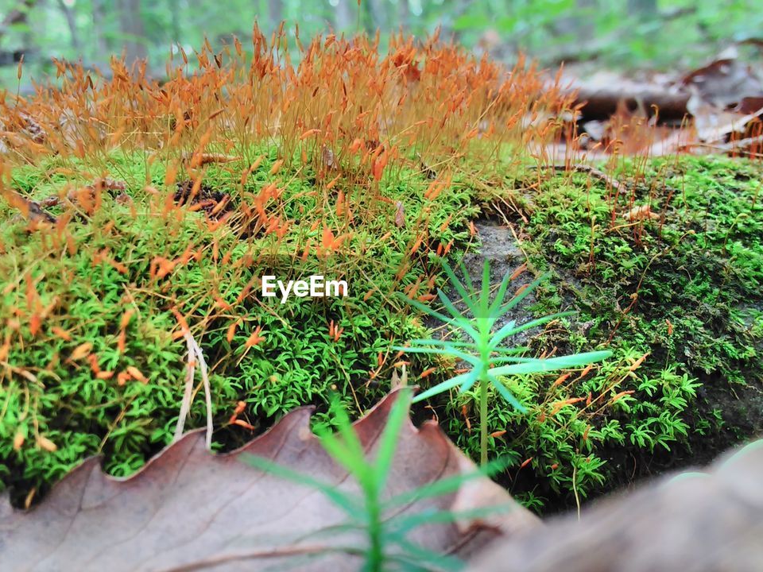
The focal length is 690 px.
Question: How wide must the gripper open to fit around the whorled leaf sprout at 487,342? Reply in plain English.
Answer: Just about 3.6 cm.

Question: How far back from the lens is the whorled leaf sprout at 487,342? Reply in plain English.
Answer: I'd estimate 14.1 cm.

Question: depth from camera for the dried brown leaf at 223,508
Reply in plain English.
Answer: I'd say 12.5 cm.

